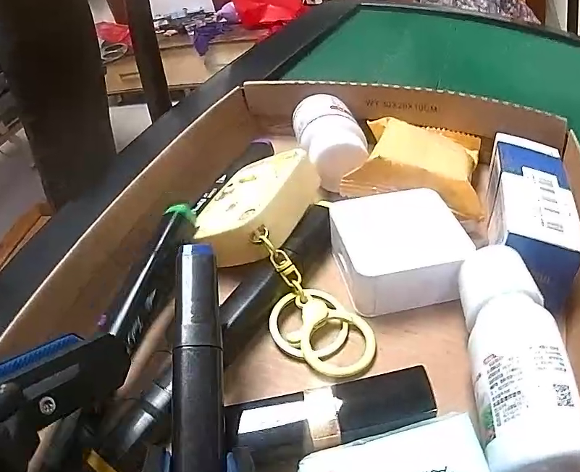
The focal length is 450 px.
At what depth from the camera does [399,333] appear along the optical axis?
6.42 inches

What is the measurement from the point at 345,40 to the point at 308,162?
31.5cm

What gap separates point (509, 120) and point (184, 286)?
0.201m

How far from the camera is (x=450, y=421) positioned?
115 mm

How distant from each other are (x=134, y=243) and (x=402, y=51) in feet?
1.127

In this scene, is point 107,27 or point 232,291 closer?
point 232,291

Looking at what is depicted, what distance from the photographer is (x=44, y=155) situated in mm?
363

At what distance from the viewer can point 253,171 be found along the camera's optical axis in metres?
0.217

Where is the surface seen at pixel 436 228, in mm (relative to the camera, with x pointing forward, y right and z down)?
(169, 58, -5)

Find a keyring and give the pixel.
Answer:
[318, 317]

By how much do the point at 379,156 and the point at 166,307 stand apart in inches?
4.56

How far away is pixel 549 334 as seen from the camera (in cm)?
12.1

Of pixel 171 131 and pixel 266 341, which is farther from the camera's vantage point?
pixel 171 131

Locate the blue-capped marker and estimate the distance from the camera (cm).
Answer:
(197, 425), 11.0 cm

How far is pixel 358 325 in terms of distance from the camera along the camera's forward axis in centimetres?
16.1

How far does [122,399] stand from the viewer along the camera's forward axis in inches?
5.73

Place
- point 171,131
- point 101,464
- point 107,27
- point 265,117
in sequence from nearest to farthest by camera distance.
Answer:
point 101,464 → point 265,117 → point 171,131 → point 107,27

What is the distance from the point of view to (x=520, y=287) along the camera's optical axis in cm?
13.8

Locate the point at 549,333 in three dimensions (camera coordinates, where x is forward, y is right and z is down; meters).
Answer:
(0.122, 0.083, 0.024)
